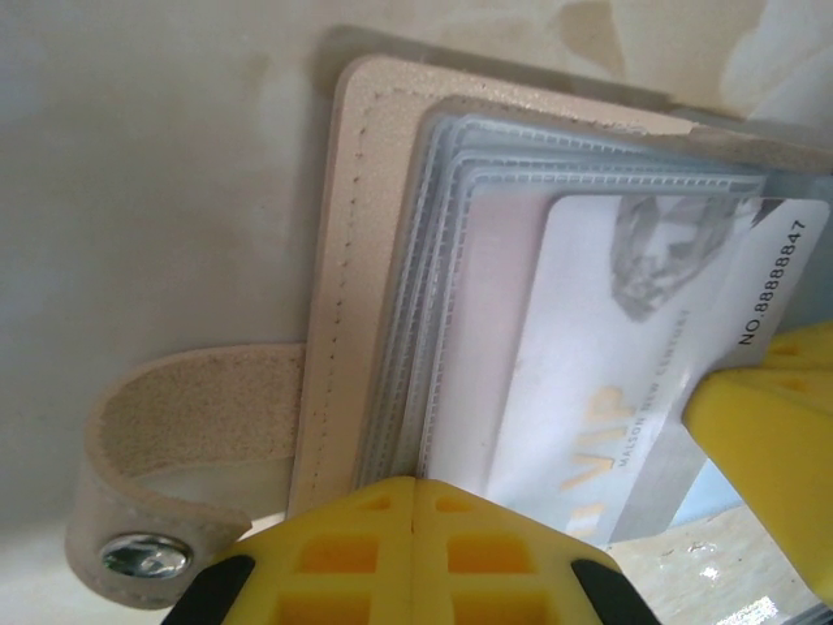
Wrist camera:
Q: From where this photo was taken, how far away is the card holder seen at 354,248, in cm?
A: 7.1 centimetres
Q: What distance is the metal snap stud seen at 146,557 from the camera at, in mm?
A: 62 millimetres
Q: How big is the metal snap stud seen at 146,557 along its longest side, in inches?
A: 0.4 inches
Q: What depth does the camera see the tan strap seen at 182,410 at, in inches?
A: 3.0 inches
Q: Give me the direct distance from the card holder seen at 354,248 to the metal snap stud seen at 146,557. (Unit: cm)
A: 4.7 centimetres
